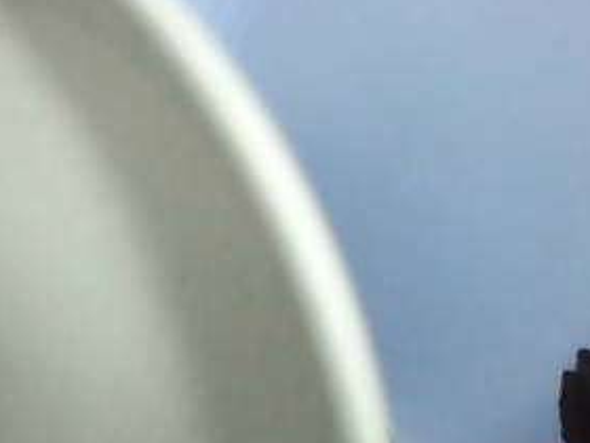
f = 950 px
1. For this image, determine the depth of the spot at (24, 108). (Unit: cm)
About 18.2 centimetres.
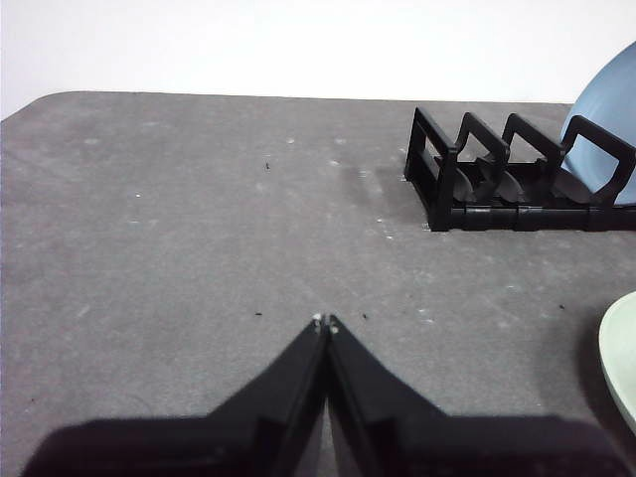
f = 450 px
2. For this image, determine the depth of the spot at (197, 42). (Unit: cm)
About 69.3 centimetres.
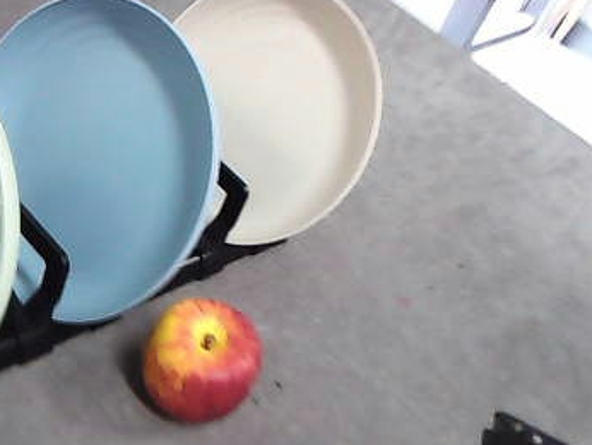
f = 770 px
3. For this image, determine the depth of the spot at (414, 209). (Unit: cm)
About 76.3 centimetres.
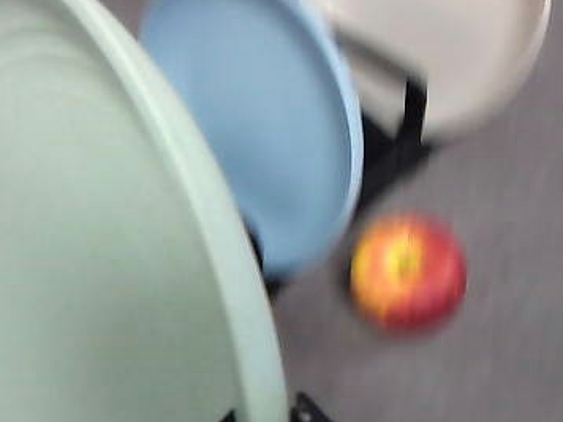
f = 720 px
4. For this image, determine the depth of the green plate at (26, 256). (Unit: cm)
About 18.1 centimetres.
